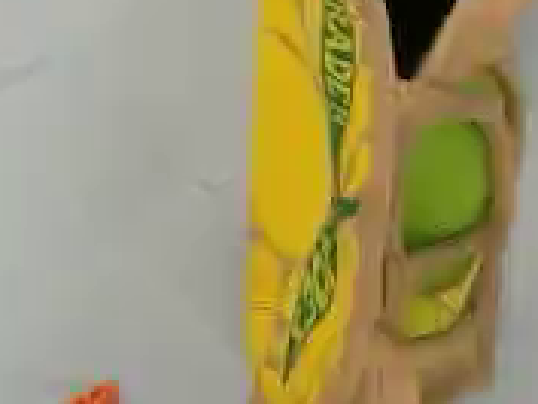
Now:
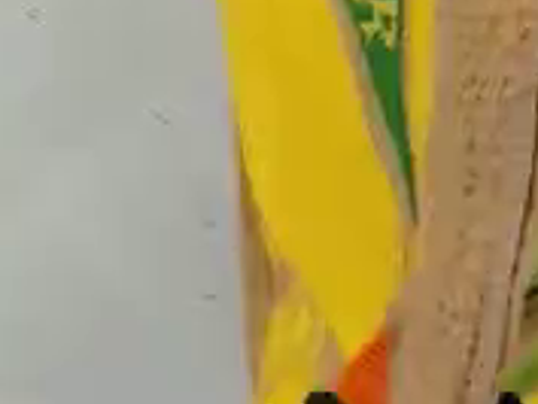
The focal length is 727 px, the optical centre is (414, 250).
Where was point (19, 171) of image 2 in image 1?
[101, 228]
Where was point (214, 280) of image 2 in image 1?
[243, 304]
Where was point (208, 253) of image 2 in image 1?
[239, 283]
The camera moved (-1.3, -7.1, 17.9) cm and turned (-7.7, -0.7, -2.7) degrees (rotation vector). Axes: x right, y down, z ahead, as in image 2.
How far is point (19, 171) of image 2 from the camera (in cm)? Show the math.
Same point in image 1: (101, 228)
Lens distortion: small
Without the rotation = (101, 228) rotated by (7.7, 0.7, 2.7) degrees = (111, 115)
Disparity in x = 111 − 19 = 92 px
Pixels from centre = 111 − 414 = -303 px
Depth = (focal length × move right − pixels from centre × move ahead) ÷ disparity = (727 × (-1.3) − (-303) × 17.9) ÷ 92 = (-945.1 − (-5423.7)) ÷ 92 = 4478.6 ÷ 92 = 48.7 cm
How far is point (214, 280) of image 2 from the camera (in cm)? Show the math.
Same point in image 1: (243, 304)
Lens distortion: small
Without the rotation = (243, 304) rotated by (7.7, 0.7, 2.7) degrees = (252, 198)
Disparity in y = 198 − 280 = -82 px
Pixels from centre = 198 − 250 = -52 px
Depth = (focal length × move down − pixels from centre × move ahead) ÷ disparity = (727 × (-7.1) − (-52) × 17.9) ÷ (-82) = (-5161.7 − (-930.8)) ÷ (-82) = -4230.9 ÷ (-82) = 51.6 cm
